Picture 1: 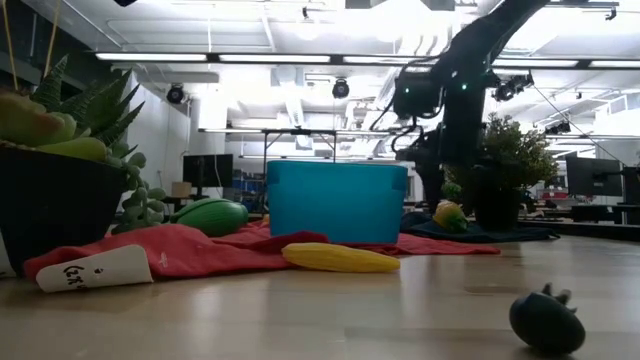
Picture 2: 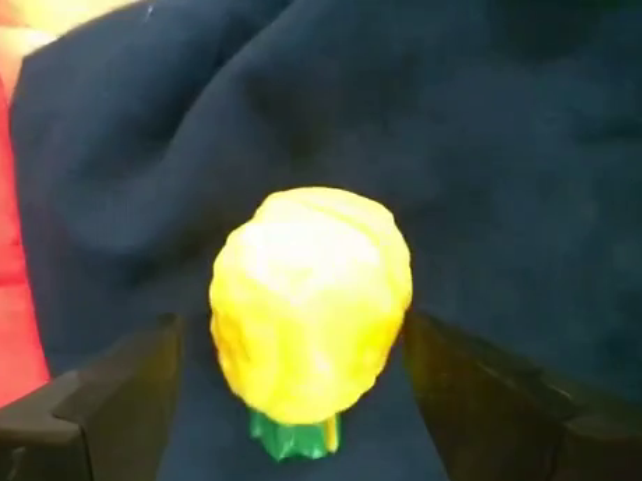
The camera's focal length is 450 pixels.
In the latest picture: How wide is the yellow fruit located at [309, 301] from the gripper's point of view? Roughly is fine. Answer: 5 cm
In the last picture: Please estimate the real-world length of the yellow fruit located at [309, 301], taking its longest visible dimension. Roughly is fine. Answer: 7 cm
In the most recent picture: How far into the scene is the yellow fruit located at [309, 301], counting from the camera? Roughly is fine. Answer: 10 cm
